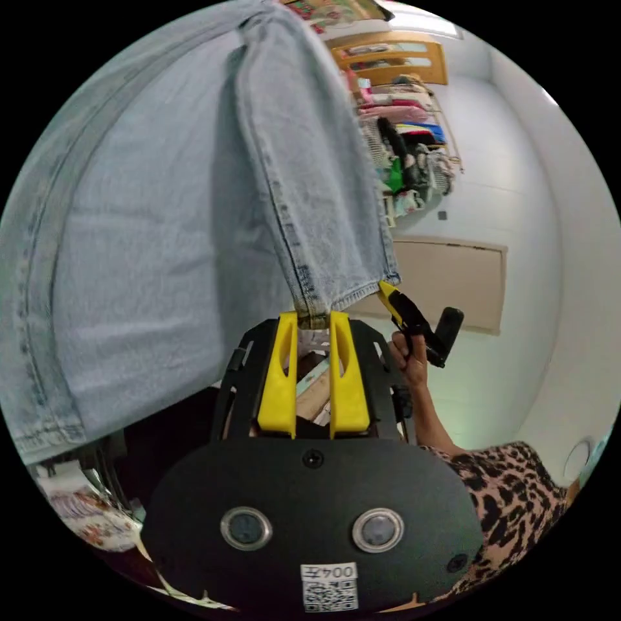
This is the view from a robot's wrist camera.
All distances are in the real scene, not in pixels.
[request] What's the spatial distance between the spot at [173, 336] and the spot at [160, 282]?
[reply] 5.3cm.
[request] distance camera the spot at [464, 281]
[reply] 166.2cm.
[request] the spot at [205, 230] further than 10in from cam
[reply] No.
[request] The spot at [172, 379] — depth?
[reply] 14.7cm.
